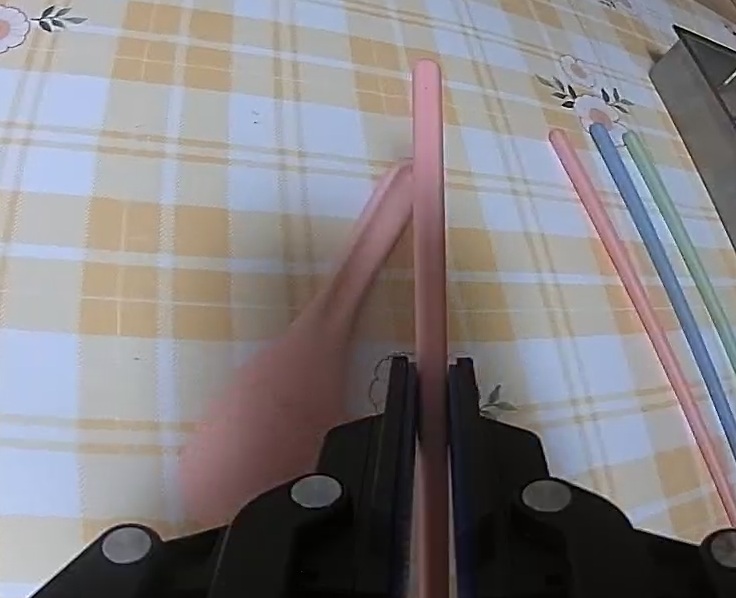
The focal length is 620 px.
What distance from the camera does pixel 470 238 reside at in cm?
24.3

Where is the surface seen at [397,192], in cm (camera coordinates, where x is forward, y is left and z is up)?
(24.0, -1.1, 4.2)

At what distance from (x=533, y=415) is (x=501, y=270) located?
60mm

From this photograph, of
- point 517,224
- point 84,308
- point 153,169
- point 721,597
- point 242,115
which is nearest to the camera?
point 721,597

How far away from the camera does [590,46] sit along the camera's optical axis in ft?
1.163

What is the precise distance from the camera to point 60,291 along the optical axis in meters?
0.174

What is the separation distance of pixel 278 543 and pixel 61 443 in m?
0.113

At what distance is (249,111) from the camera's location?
9.07 inches

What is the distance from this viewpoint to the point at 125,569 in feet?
0.221

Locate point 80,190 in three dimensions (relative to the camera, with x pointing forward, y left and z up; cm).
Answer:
(19.0, 9.8, 3.4)

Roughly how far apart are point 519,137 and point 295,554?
25.0 cm

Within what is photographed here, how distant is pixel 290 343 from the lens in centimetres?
19.7

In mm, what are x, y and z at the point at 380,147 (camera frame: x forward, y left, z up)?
(247, -5, 62)

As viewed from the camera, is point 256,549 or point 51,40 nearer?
point 256,549

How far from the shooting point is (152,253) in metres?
0.192

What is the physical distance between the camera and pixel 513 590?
0.070m

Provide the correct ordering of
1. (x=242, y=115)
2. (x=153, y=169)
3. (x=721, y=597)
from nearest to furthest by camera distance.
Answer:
(x=721, y=597) < (x=153, y=169) < (x=242, y=115)

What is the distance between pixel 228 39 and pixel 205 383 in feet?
0.490

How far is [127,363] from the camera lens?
0.174 meters

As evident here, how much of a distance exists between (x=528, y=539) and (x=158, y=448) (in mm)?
122

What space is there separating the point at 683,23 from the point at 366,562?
534 mm

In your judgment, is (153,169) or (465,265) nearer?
(153,169)

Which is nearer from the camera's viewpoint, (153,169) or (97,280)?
(97,280)
